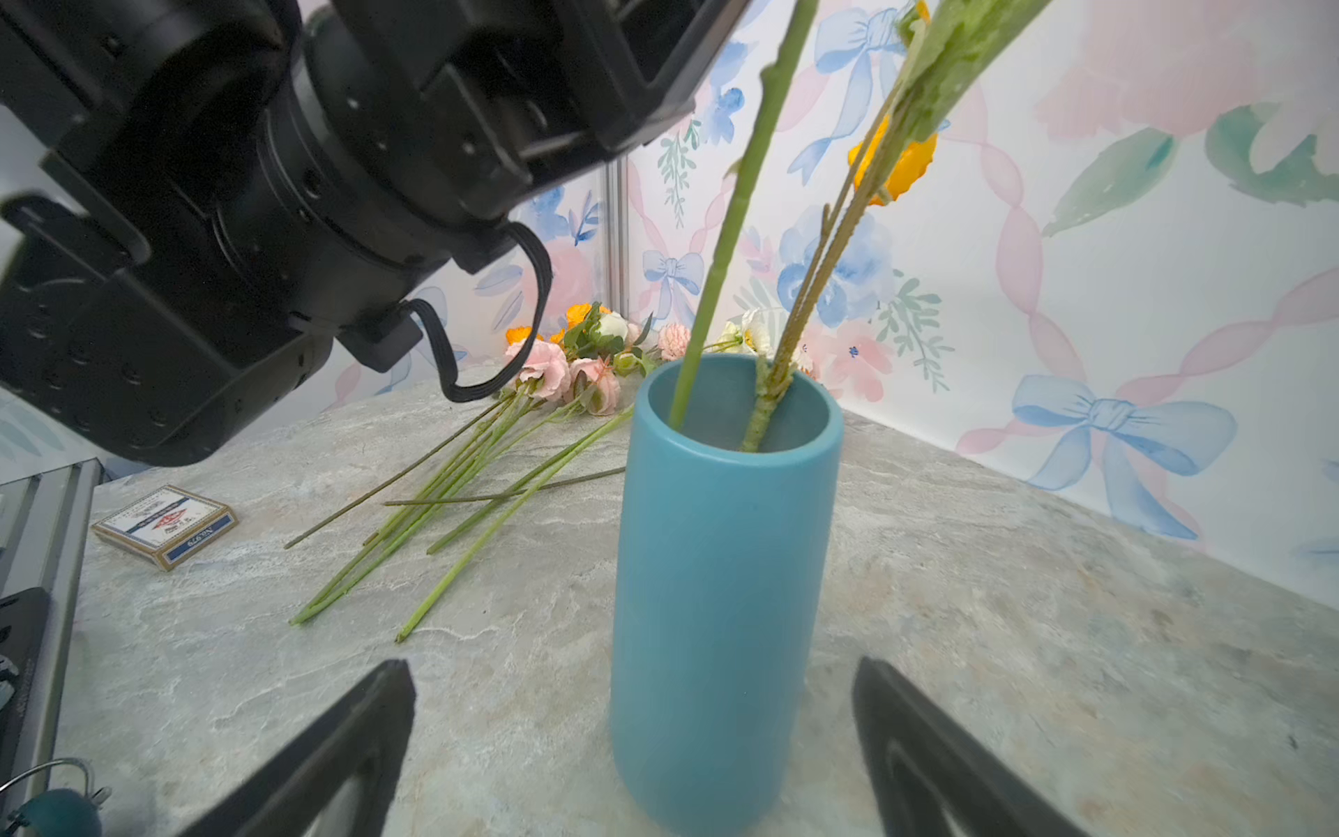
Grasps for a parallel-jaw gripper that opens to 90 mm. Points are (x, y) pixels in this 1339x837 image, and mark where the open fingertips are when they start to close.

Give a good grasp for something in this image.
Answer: [[110, 569], [220, 497]]

